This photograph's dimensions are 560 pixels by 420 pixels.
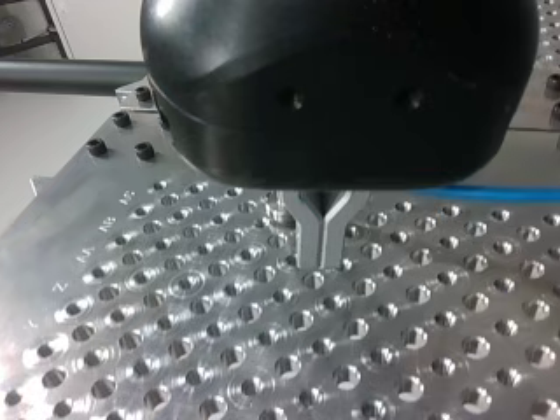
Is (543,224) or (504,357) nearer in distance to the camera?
(504,357)

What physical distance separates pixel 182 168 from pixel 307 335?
12.6 centimetres

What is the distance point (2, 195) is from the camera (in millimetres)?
1523

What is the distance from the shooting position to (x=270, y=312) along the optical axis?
198 millimetres

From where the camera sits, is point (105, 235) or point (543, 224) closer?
point (543, 224)

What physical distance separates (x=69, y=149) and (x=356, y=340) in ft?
5.37

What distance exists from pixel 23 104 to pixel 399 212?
197.3 centimetres

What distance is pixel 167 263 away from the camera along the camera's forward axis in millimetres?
226

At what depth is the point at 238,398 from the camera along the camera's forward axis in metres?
0.17

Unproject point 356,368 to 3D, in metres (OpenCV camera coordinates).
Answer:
(0.025, 0.053, 0.176)

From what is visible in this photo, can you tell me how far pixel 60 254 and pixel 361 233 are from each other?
133mm

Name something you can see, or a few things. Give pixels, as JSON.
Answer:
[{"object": "blue cable", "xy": [534, 195]}]

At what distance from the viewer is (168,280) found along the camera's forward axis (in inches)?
8.52

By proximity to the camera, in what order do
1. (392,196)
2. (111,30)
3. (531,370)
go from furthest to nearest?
(111,30) > (392,196) > (531,370)

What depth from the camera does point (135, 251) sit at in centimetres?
23.2

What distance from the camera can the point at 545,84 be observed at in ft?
0.99

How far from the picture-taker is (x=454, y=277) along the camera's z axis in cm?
20.3

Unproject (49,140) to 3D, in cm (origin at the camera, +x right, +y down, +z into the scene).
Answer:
(-73.6, -22.1, 170.9)
